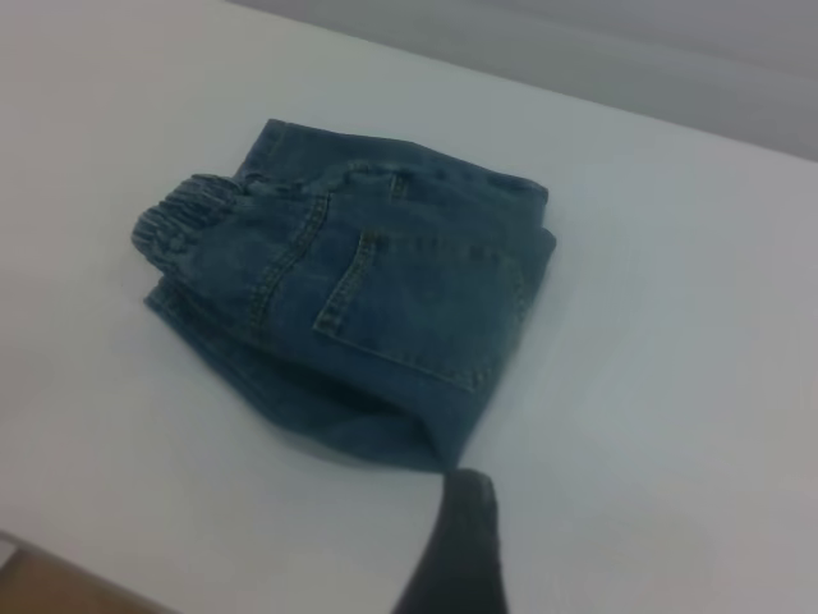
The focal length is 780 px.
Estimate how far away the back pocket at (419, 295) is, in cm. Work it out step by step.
True size ≈ 12.6 cm
Endpoints: (347, 268), (518, 333)
Size in the image = sqrt((518 - 347)^2 + (333 - 268)^2) = 183 px
Distance = focal length * true size / size in the image = 780 * 12.6 / 183 = 53.7 cm
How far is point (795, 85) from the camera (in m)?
0.754
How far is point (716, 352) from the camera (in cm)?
56.2
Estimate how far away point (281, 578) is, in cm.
45.1
